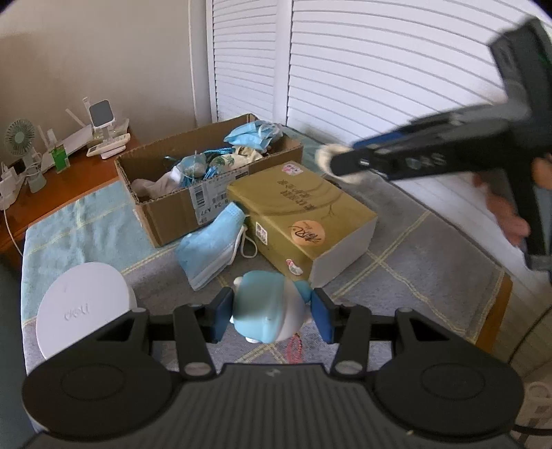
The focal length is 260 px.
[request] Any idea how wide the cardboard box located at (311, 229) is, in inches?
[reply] Looks like 4.2 inches.
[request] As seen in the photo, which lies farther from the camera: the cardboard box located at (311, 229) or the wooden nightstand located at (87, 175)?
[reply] The wooden nightstand is further away.
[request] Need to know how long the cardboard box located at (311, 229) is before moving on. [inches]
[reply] Looks like 6.0 inches.
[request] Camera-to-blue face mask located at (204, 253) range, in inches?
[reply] Its depth is about 9.4 inches.
